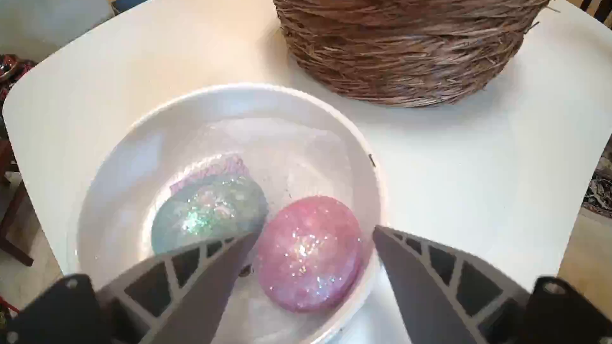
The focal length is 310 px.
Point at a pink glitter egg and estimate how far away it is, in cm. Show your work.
Position in the image: (310, 248)
Endpoints: (296, 200), (321, 308)
Size in the image = √((321 − 296)² + (308 − 200)²) = 111 px
Actual size ≈ 4.2 cm
Distance = focal length × actual size ÷ size in the image = 310 × 4.2 ÷ 111 = 11.7 cm
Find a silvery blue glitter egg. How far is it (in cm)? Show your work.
Position in the image: (222, 206)
Endpoints: (153, 222), (263, 195)
Size in the image = √((263 − 153)² + (222 − 195)²) = 113 px
Actual size ≈ 4.8 cm
Distance = focal length × actual size ÷ size in the image = 310 × 4.8 ÷ 113 = 13.2 cm
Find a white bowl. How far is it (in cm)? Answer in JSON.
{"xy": [299, 147], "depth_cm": 17.6}
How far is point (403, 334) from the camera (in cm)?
14.2
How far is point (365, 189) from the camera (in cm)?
14.3
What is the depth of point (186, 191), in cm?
13.0
